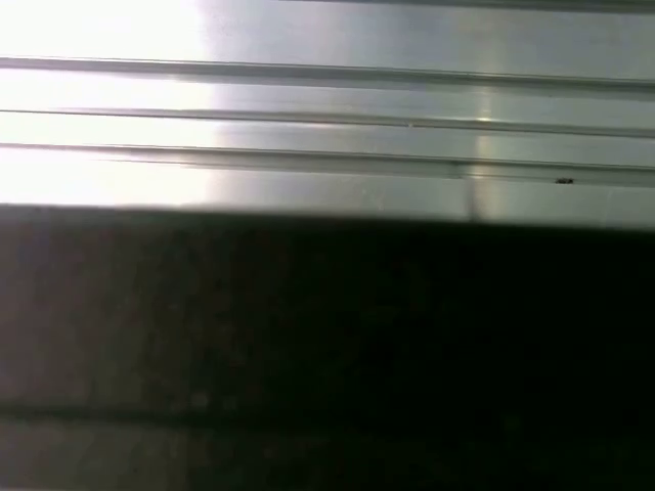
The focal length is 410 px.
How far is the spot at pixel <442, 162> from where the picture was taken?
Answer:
~19.1 cm
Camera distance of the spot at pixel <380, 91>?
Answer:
~19.1 cm
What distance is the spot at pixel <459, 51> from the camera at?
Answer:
~18.8 cm
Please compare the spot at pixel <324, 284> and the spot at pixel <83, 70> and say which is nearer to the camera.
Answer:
the spot at pixel <324, 284>
